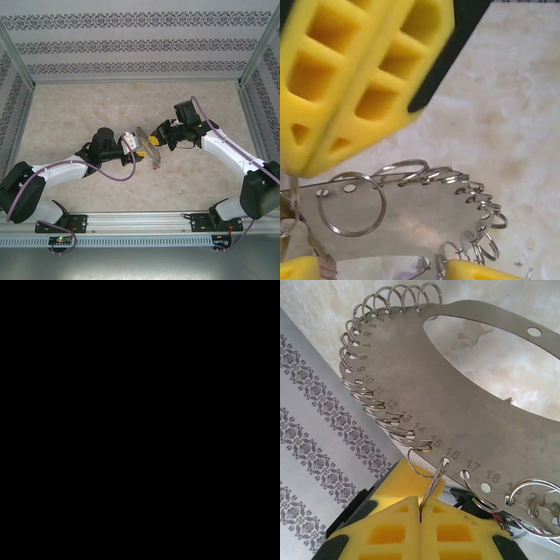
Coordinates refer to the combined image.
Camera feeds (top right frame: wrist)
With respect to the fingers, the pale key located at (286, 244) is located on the left.
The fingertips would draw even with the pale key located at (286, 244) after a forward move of 21 millimetres.
